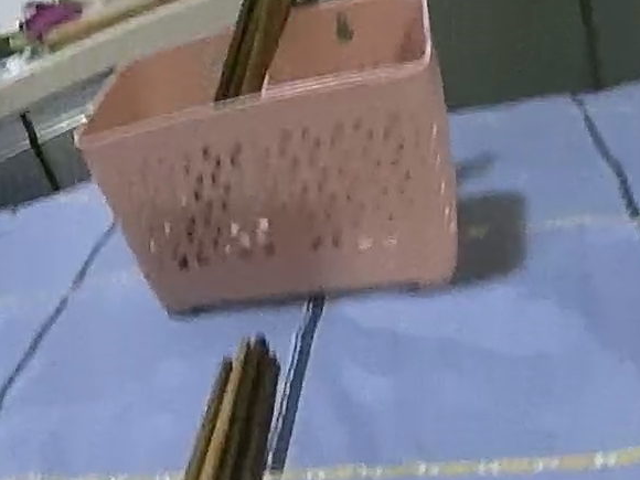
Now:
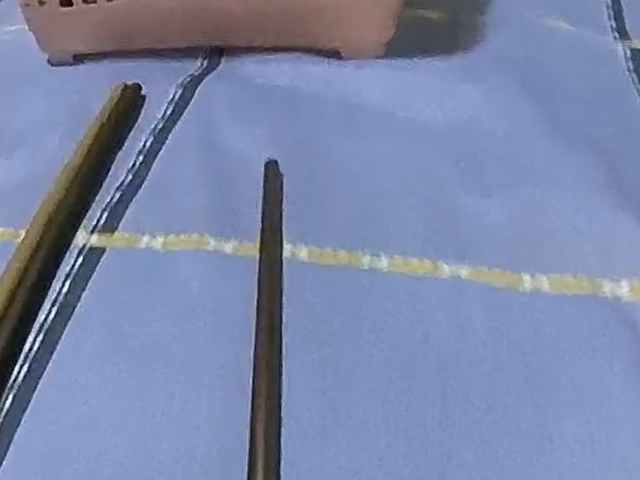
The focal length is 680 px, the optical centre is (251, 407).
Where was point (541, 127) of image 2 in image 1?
[588, 327]
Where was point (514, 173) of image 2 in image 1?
[575, 374]
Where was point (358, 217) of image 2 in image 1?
[468, 434]
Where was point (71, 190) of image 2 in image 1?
[231, 437]
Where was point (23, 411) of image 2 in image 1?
out of view
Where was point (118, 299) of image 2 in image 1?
out of view
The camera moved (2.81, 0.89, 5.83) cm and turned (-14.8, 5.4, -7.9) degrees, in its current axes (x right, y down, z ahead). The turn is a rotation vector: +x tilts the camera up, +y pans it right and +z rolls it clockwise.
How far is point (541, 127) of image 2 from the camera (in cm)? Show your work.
Match in image 1: (588, 327)
Lens distortion: too large to triangulate
Depth by eye: about 18.5 cm
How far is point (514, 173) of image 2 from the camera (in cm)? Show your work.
Match in image 1: (575, 374)
Lens distortion: too large to triangulate
Depth by eye: about 17.5 cm
